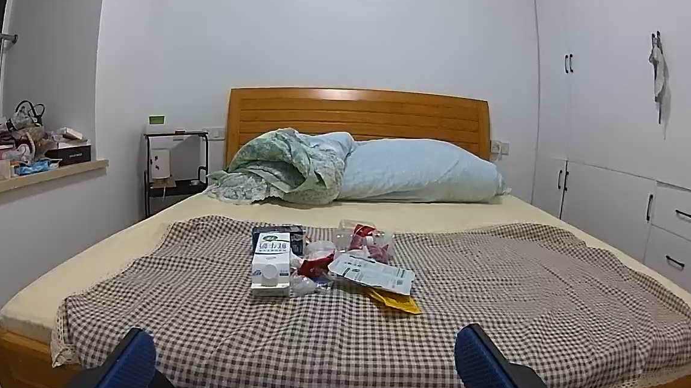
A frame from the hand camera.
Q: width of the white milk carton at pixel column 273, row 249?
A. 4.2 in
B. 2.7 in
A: B. 2.7 in
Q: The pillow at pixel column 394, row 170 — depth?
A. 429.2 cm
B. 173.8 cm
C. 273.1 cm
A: B. 173.8 cm
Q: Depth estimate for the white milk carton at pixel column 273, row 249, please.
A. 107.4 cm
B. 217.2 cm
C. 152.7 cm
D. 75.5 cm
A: D. 75.5 cm
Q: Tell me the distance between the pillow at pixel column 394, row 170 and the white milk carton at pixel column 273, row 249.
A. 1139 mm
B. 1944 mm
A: A. 1139 mm
